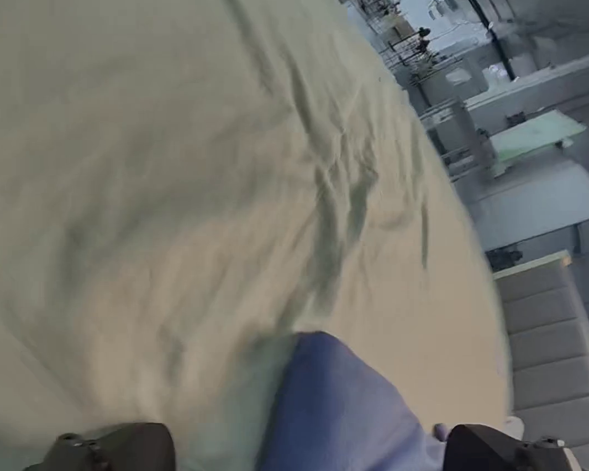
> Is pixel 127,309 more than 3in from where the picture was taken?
yes
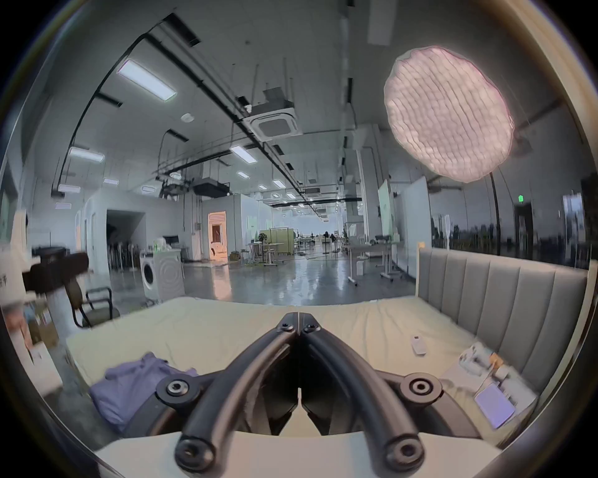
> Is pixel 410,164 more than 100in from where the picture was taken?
yes
